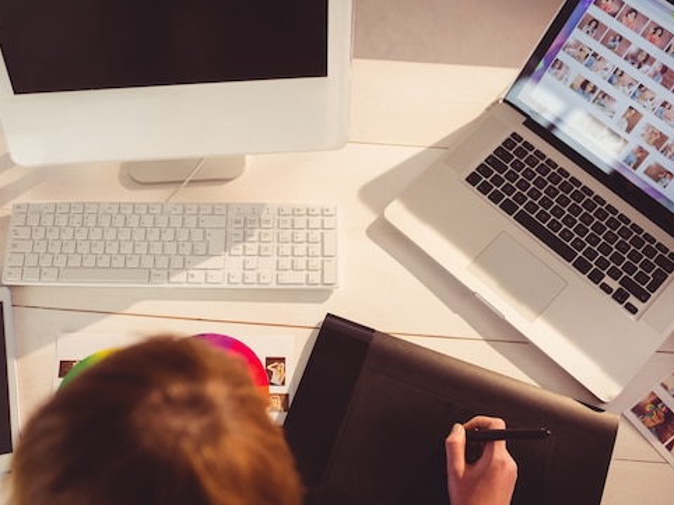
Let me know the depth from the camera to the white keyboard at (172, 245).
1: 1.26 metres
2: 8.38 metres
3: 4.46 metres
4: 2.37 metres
1
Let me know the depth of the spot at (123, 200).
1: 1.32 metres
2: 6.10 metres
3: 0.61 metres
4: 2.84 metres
1
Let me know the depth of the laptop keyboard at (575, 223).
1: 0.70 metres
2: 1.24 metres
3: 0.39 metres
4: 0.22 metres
2
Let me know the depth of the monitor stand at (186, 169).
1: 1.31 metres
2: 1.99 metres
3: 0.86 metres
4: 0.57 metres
1
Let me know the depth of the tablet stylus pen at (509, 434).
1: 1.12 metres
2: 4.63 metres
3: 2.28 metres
1
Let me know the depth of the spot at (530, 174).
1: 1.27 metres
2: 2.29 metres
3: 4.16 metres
1
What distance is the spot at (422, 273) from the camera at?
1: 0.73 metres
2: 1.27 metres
2
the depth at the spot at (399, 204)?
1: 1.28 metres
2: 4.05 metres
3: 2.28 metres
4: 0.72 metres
1
